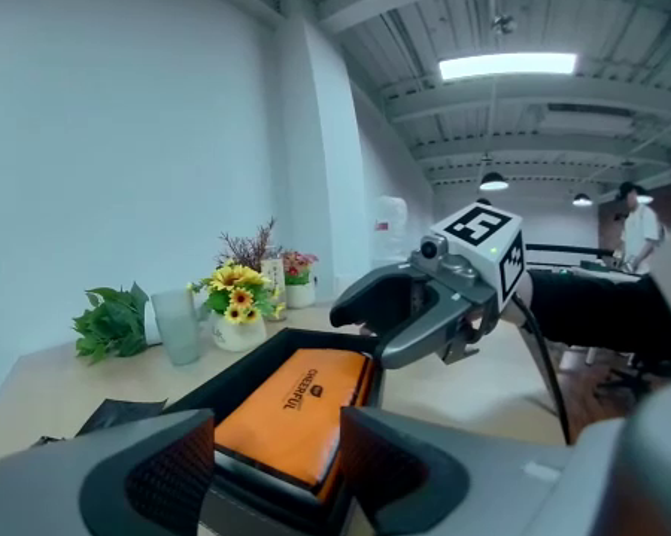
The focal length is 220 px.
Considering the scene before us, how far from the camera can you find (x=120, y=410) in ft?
0.541

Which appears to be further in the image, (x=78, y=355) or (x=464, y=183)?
(x=464, y=183)

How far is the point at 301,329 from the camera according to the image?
0.894ft

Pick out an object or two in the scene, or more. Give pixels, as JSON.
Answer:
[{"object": "orange tissue pack", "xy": [294, 401]}, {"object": "black container", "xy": [272, 530]}]

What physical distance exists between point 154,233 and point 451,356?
2.994ft

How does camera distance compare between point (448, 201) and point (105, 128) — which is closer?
point (105, 128)

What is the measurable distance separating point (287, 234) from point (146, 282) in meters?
0.796

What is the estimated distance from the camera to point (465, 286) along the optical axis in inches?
8.06

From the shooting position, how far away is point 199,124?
796 millimetres

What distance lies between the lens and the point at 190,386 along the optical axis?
0.262 m

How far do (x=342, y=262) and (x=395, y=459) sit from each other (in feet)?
4.045

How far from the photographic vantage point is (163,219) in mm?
683

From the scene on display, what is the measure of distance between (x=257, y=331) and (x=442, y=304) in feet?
1.169

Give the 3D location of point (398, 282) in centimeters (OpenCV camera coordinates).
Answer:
(7.0, 1.5, 25.2)

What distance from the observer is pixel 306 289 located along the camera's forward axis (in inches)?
29.09

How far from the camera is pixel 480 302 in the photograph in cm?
18.6

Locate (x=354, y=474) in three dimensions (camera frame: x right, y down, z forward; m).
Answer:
(0.013, 0.086, 0.074)

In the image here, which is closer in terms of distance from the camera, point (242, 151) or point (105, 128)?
point (105, 128)
